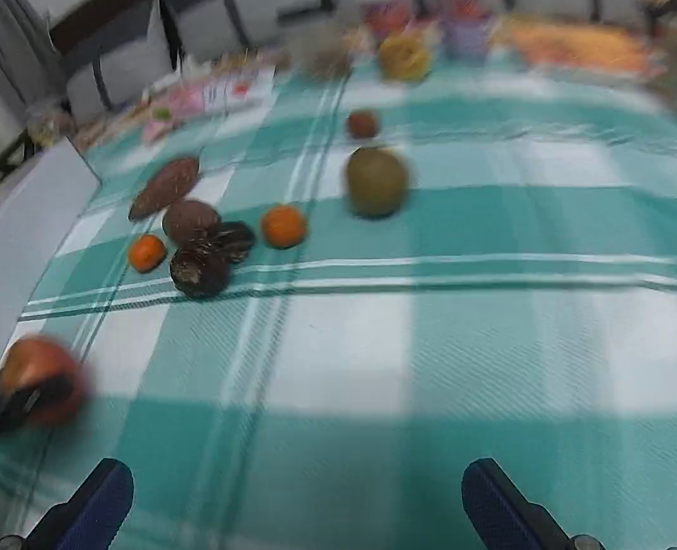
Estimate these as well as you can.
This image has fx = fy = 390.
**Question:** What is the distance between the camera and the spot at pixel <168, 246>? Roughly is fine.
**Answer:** approximately 323 millimetres

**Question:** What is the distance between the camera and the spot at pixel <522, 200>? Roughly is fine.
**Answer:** approximately 254 millimetres

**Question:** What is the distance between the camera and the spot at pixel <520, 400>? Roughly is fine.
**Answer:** approximately 162 millimetres

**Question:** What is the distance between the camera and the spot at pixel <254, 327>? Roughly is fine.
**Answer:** approximately 232 millimetres

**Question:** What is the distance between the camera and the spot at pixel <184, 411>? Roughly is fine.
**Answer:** approximately 202 millimetres

